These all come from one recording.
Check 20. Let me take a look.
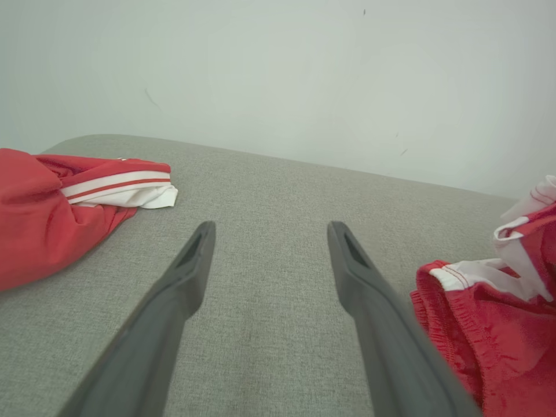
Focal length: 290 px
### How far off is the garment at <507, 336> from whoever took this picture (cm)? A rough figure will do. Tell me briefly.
About 20 centimetres from the camera.

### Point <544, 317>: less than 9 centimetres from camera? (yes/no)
No.

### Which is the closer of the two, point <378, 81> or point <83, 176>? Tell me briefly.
It looks like point <83, 176> is nearer.

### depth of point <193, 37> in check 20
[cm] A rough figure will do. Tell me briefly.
Roughly 50 centimetres from the viewpoint.

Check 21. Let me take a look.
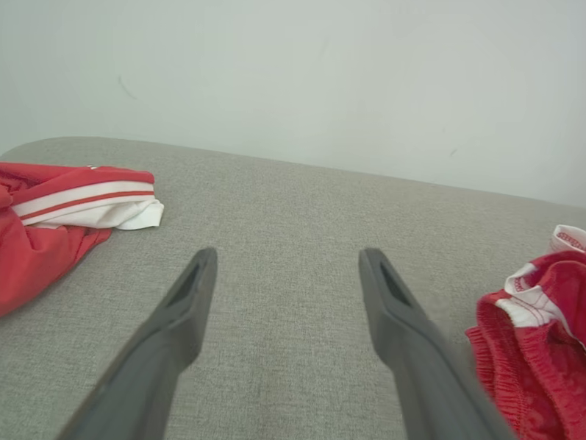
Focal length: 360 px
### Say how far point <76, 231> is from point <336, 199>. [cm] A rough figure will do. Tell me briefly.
I'd say 24 centimetres.

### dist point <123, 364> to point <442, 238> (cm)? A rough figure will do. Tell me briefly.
Just about 33 centimetres.

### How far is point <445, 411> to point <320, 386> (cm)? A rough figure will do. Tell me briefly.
Around 16 centimetres, point to point.

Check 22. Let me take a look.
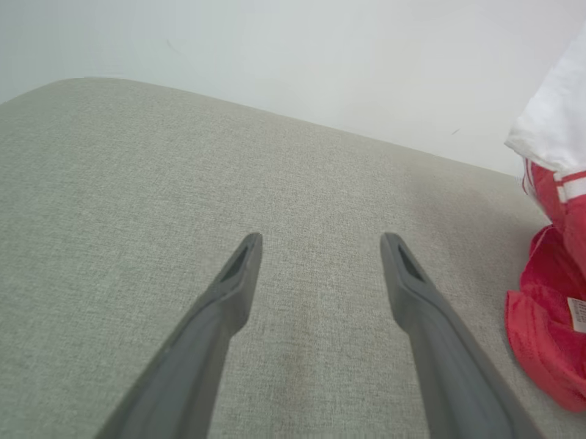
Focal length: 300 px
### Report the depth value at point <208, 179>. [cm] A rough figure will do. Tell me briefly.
The camera is 25 centimetres from point <208, 179>.

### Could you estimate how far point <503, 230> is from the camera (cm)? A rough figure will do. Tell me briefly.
It's roughly 28 centimetres from the lens.

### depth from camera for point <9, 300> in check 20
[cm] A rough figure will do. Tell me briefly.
Approximately 19 centimetres.

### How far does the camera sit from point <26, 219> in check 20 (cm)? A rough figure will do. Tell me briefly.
It's roughly 18 centimetres from the lens.

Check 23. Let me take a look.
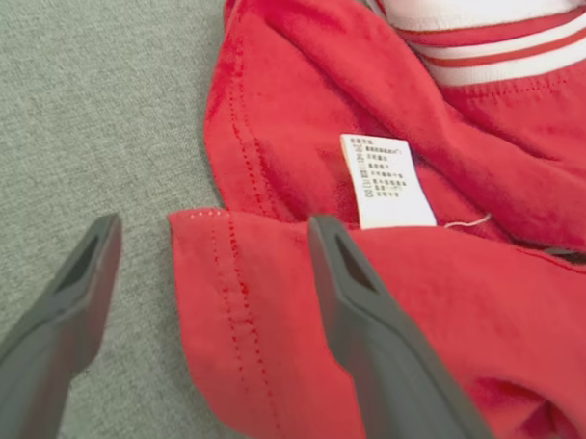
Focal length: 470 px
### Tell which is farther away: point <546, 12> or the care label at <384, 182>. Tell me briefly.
It's point <546, 12>.

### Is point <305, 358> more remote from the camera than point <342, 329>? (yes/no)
Yes.

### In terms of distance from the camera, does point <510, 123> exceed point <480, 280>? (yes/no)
Yes.

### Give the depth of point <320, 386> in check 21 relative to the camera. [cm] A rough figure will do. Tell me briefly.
Close to 20 centimetres.

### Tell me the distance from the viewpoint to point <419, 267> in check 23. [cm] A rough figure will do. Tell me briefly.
That's 13 centimetres.

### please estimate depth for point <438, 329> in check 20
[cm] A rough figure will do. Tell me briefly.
It's 21 centimetres away.

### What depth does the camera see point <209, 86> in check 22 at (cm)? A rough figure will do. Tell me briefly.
That's 54 centimetres.

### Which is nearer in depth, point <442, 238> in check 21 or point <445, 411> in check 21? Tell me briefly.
Point <445, 411> in check 21, by the look of it.

